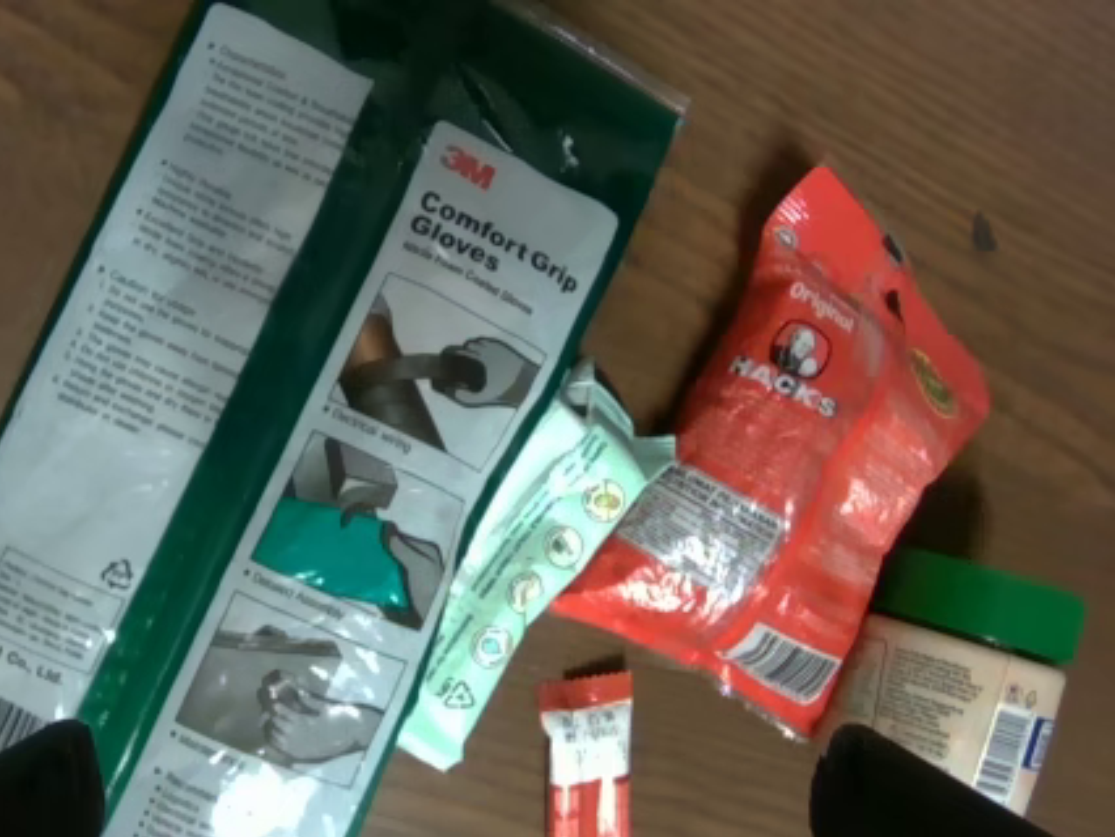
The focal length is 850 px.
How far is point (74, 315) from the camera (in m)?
0.228
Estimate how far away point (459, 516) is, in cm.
23.6
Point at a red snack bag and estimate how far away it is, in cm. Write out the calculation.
Position in the image: (838, 404)
Opposite edges: (685, 663), (905, 265)
Size in the image = √((905 − 685)² + (663 − 265)²) = 455 px
Real size ≈ 15.4 cm
Distance = focal length × real size ÷ size in the image = 850 × 15.4 ÷ 455 = 28.8 cm
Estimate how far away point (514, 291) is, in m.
0.237
